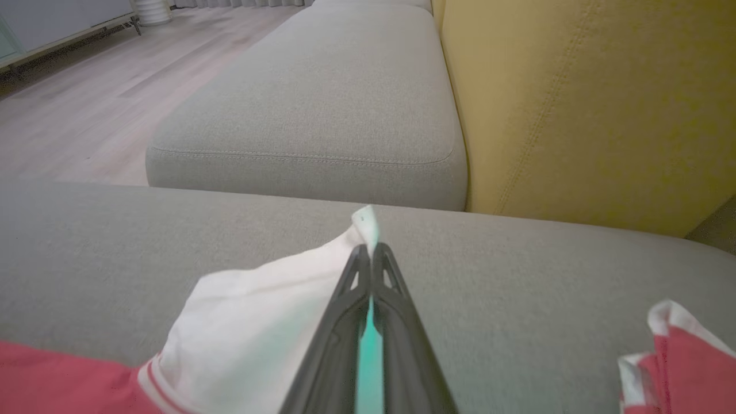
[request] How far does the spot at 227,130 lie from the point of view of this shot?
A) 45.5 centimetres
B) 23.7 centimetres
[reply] A
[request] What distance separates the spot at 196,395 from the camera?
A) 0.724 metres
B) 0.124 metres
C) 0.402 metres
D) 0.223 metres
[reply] B
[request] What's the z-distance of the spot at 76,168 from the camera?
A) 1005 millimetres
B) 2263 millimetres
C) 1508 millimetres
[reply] A
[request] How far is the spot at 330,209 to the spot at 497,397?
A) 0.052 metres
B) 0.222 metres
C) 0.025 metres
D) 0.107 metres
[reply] B
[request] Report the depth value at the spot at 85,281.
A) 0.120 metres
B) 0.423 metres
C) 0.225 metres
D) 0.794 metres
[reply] C
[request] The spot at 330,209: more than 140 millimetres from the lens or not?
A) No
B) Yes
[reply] B
